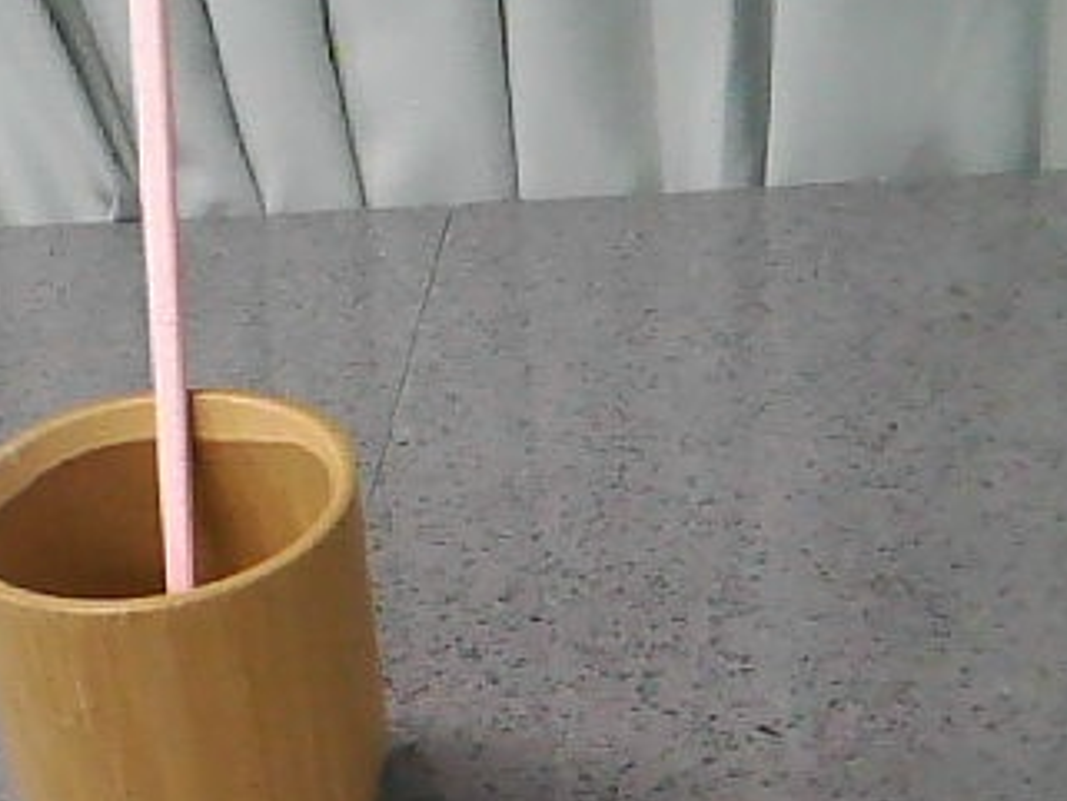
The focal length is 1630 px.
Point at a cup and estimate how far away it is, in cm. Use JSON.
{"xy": [181, 729], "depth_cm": 30.1}
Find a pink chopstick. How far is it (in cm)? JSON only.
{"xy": [151, 14], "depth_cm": 33.9}
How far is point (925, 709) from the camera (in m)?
0.431
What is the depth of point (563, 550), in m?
0.512
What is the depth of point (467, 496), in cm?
54.5
